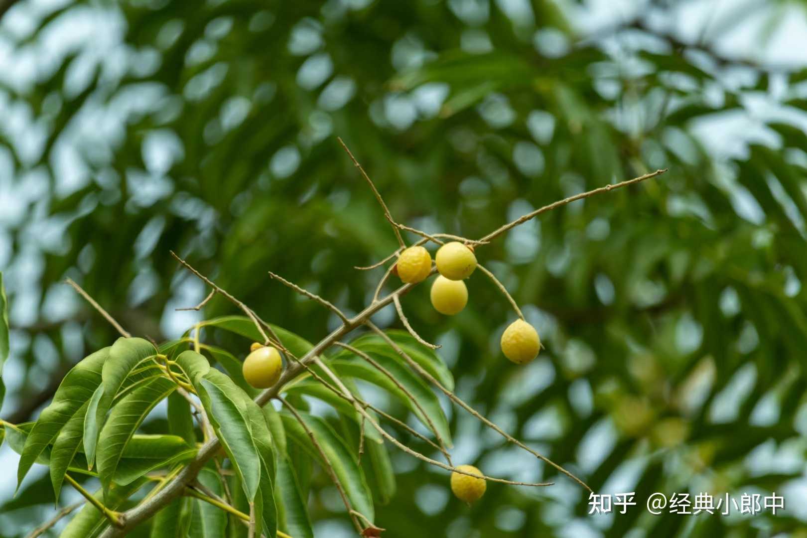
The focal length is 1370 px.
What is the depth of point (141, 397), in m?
0.733
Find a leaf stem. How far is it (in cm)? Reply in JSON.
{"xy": [94, 501], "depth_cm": 70.3}
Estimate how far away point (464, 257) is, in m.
0.720
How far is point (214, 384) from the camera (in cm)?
70.3
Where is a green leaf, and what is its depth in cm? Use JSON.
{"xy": [62, 407], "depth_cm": 71.1}
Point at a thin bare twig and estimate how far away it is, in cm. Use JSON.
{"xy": [467, 406], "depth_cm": 67.4}
